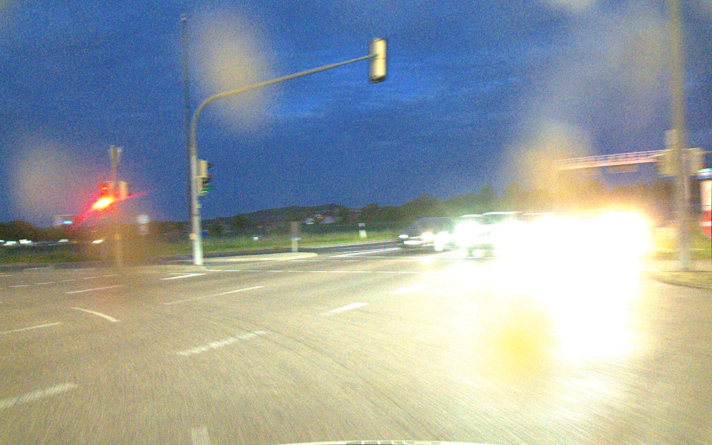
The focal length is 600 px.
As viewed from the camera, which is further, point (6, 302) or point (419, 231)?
point (419, 231)

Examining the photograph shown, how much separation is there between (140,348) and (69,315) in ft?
12.4

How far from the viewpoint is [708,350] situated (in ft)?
21.7

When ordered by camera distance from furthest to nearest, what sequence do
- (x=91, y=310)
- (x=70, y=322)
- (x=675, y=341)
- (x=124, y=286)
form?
(x=124, y=286)
(x=91, y=310)
(x=70, y=322)
(x=675, y=341)

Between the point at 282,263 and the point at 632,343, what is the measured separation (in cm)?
1511

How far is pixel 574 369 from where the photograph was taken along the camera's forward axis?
5954 millimetres

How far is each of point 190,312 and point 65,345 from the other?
2.87 metres

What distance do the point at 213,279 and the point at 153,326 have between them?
6.75 metres

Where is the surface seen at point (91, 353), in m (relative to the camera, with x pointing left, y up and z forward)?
(3.36, -1.59, 7.42)

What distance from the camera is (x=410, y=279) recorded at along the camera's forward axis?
49.7 ft

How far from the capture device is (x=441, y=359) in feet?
21.4

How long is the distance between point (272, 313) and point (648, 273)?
9.58m

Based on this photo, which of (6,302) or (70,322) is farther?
(6,302)

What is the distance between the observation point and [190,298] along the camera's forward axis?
12.4 metres

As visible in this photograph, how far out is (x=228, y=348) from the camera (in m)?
7.45

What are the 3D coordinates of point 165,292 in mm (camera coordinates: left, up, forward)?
(4395, -1582, 13435)

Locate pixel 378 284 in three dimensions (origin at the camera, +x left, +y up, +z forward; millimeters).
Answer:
(-400, -1500, 14374)

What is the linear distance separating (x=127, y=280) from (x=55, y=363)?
10026mm

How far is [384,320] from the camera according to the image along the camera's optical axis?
9.08 meters

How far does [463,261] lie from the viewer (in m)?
19.9

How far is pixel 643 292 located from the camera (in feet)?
37.4

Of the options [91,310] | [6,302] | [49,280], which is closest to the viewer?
[91,310]

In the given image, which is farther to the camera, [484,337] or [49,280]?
[49,280]
